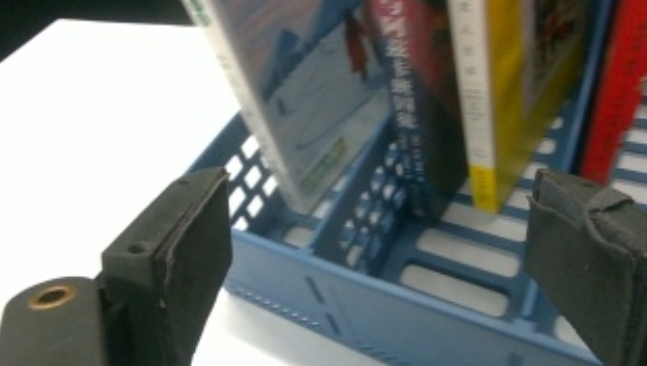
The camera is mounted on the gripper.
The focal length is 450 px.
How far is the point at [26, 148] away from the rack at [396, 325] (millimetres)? 421 mm.
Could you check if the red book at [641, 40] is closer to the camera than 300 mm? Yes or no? Yes.
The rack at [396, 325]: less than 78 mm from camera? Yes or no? No.
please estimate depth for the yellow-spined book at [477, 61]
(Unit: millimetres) 193 mm.
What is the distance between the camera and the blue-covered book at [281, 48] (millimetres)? 234 mm.
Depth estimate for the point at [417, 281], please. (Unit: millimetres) 257 mm.
